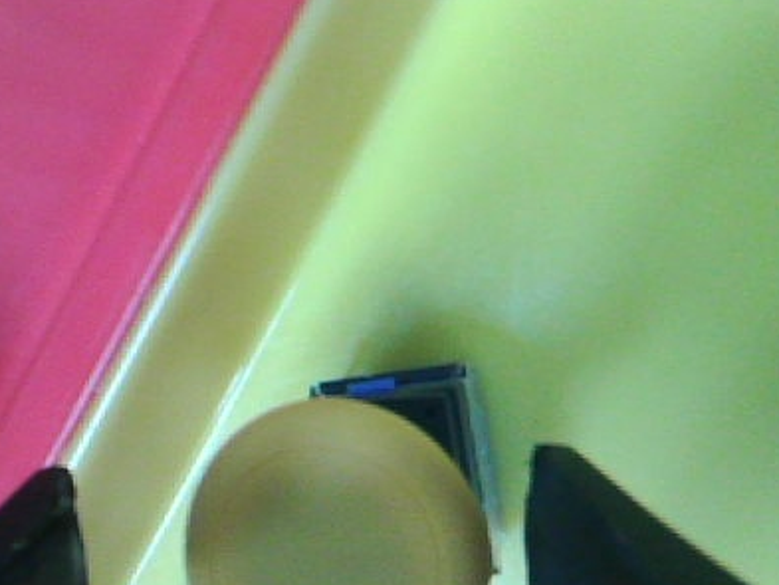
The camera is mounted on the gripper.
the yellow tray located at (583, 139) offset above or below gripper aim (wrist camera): 2.8 centimeters up.
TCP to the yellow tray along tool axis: 8.4 centimeters.
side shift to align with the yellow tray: 5.1 centimeters to the right.
